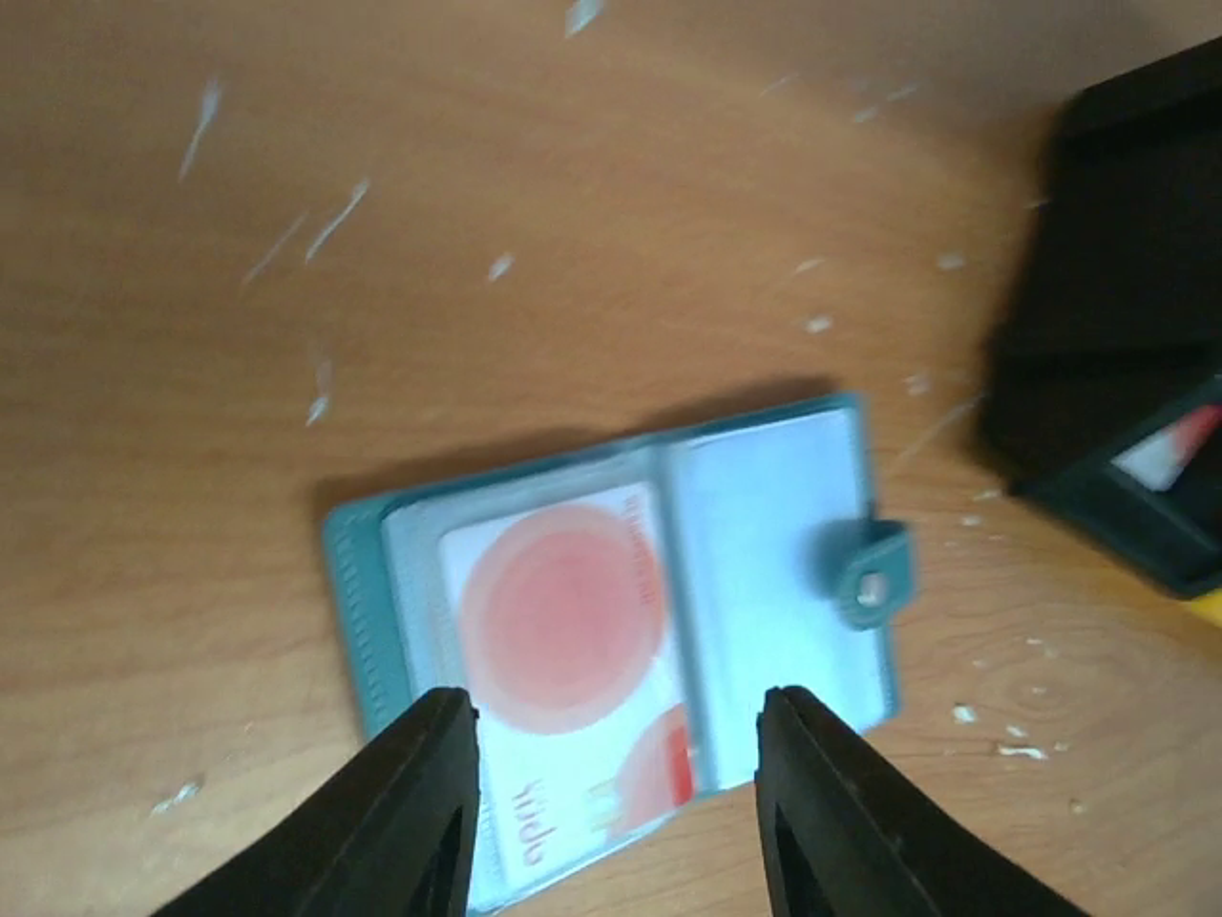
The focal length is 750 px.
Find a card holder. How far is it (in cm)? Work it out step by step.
Position in the image: (617, 593)
Edges: (594, 447), (677, 807)
Size in the image = sqrt((677 - 594)**2 + (807 - 447)**2) = 369 px
Real size ~ 9.5 cm
Depth = focal length * real size / size in the image = 750 * 9.5 / 369 = 19.3 cm
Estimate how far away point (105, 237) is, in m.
0.141
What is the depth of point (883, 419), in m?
0.245
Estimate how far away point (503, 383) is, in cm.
18.1
